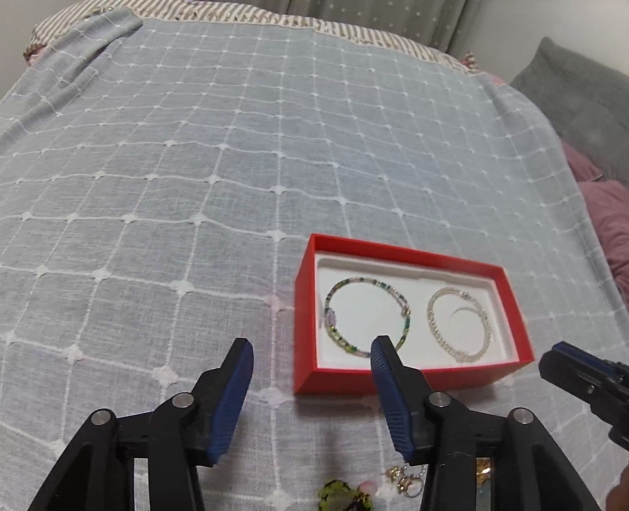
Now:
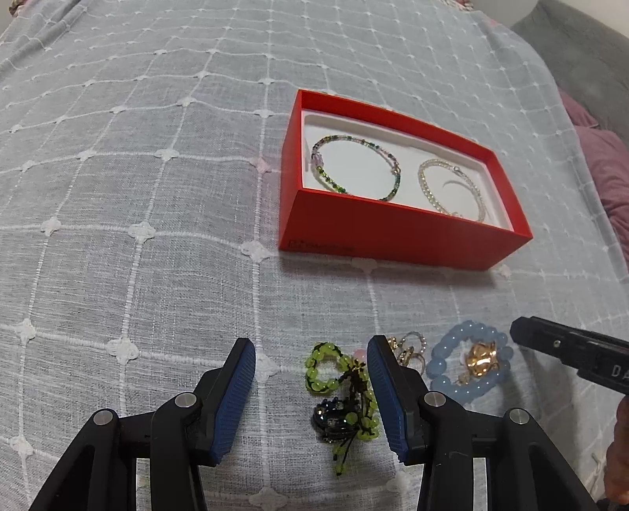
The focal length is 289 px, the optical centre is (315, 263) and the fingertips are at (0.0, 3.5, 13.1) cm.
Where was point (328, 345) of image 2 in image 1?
[338, 482]
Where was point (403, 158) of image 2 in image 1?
[413, 295]
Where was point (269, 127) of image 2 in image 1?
[281, 254]
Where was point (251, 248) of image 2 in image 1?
[269, 394]
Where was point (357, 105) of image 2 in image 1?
[369, 244]
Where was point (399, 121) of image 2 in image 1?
[410, 254]
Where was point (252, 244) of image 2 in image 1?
[269, 390]
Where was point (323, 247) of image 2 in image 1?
[335, 392]
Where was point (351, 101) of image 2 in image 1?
[363, 242]
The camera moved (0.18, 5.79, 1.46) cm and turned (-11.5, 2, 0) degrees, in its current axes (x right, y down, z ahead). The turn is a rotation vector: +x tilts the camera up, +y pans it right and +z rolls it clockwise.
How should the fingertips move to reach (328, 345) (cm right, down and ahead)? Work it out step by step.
Match in image 1: (338, 482)
Lens distortion: too large to triangulate
Depth by eye ≈ 14.5 cm
Right of the camera = (x - centre x) × depth / focal length = (328 - 315) × 14.5 / 289 = 0.7 cm
Down from the camera = (y - centre y) × depth / focal length = (345 - 263) × 14.5 / 289 = 4.1 cm
From the fingertips = (right, down, depth) - fingertips = (0.7, 4.1, 14.5) - (0.0, 3.5, 13.1) = (0.7, 0.6, 1.4) cm
Would the fingertips close on that exact spot? maybe
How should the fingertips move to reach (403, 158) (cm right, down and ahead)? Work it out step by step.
Match in image 1: (413, 295)
Lens distortion: too large to triangulate
Depth by eye ≈ 19.2 cm
Right of the camera ≈ 6.4 cm
Down from the camera ≈ -7.6 cm
From the fingertips = (right, down, depth) - fingertips = (6.4, -7.6, 19.2) - (0.0, 3.5, 13.1) = (6.4, -11.1, 6.1) cm
Would the fingertips close on that exact spot? no
